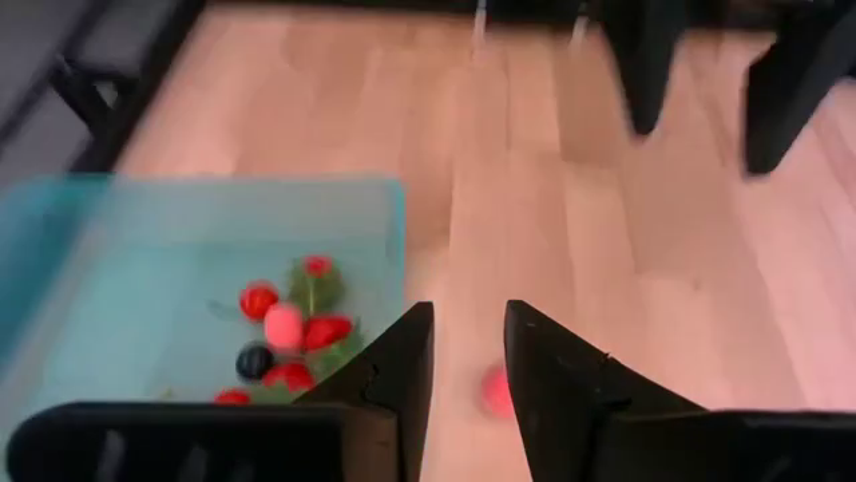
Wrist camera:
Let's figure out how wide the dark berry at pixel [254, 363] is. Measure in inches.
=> 0.9
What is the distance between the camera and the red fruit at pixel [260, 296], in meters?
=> 0.290
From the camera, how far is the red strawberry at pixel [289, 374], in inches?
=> 10.1
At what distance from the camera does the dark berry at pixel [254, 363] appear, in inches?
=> 10.5
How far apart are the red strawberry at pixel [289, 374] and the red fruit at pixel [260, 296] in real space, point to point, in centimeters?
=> 6.3
